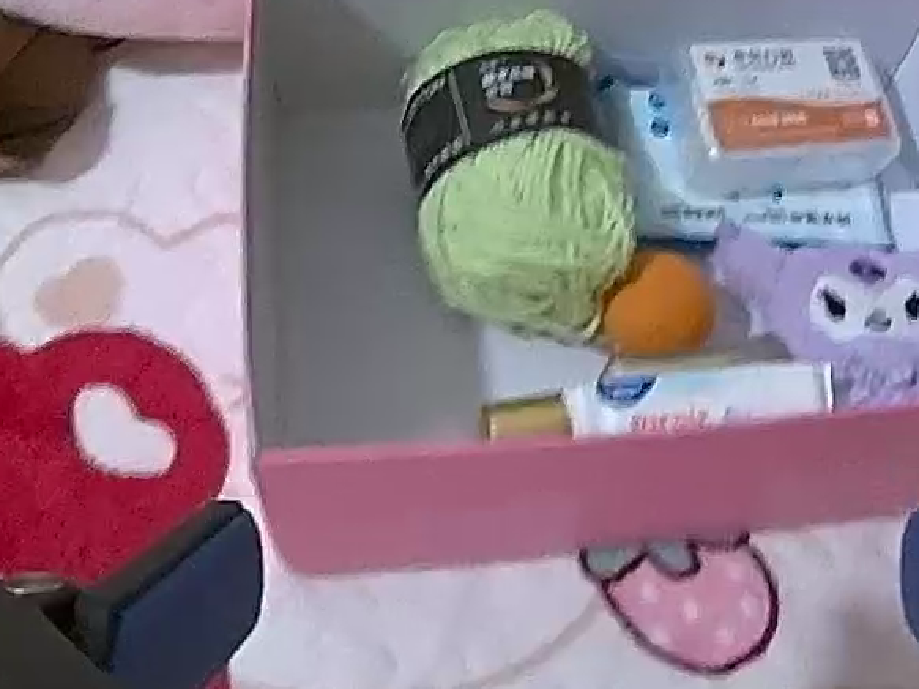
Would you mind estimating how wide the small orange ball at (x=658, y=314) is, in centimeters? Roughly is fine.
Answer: Roughly 4cm.
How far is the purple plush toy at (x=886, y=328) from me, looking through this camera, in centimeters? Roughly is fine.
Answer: Roughly 42cm.
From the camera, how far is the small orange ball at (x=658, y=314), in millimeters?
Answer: Roughly 410mm.
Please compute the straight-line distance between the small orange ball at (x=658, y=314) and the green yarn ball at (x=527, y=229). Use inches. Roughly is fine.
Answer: Roughly 2in.
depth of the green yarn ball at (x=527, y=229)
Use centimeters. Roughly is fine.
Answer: Roughly 39cm.
